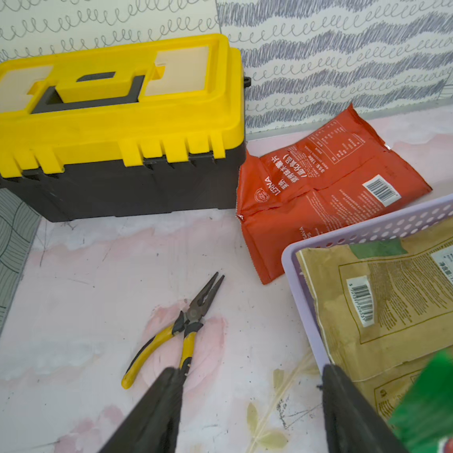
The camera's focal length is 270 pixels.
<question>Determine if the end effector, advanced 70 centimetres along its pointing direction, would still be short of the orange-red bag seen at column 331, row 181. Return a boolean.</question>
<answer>False</answer>
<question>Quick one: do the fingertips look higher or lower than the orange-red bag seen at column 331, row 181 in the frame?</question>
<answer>Lower</answer>
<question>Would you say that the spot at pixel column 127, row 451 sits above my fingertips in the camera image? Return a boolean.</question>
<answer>False</answer>
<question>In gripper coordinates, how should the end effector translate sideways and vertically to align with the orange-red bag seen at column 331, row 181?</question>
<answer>Right: 12.6 centimetres, then down: 3.6 centimetres</answer>
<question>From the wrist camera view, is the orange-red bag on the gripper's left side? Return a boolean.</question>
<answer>False</answer>
